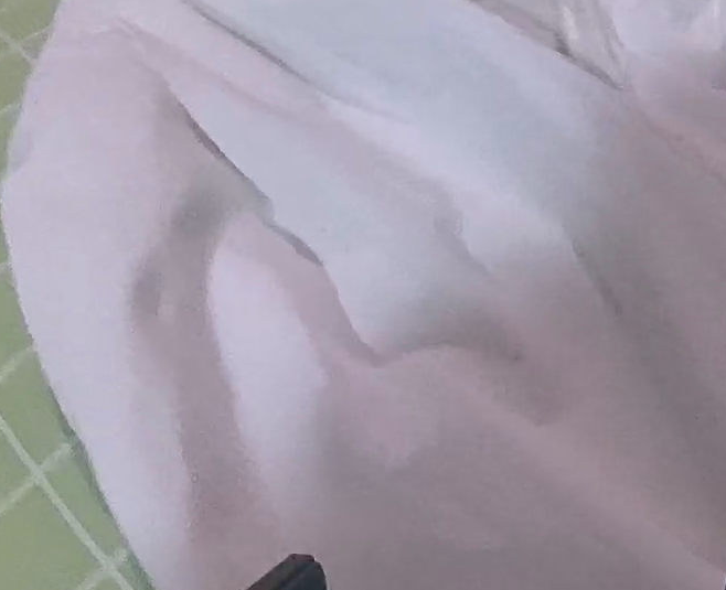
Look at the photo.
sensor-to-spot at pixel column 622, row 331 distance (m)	0.23
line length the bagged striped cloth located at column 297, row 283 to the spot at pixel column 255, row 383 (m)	Bagged striped cloth not visible.
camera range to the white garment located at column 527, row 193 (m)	0.26
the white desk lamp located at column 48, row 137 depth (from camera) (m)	Can't see any white desk lamp.
